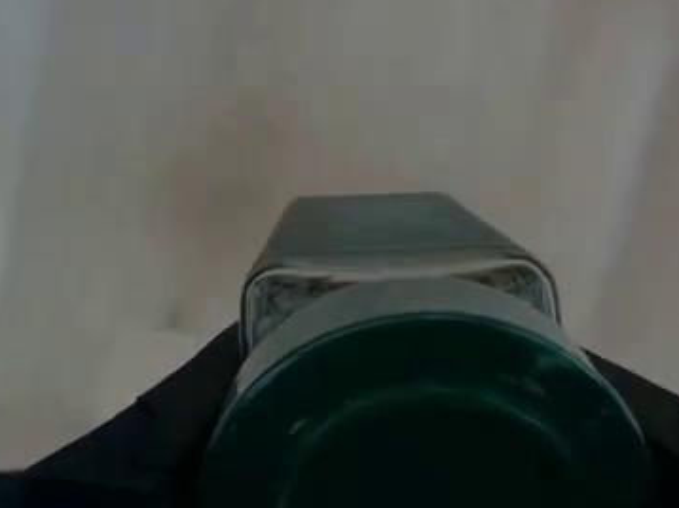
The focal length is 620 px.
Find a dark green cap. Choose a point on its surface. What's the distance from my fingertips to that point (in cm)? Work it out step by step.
Where the fingertips would meet: pixel (393, 351), depth ≈ 10.9 cm
Dark green cap: pixel (423, 425), depth ≈ 6.6 cm
Forward = object depth − fingertip depth = 6.6 − 10.9 = -4.3 cm
Right of the fingertips ≈ -0.1 cm
Down from the fingertips ≈ 0.1 cm
Total distance = √(forward² + right² + down²) = √((-4.3)² + (-0.1)² + 0.1²) = 4.3 cm
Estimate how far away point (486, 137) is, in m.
0.222
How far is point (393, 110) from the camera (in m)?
0.220
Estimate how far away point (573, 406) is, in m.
0.066
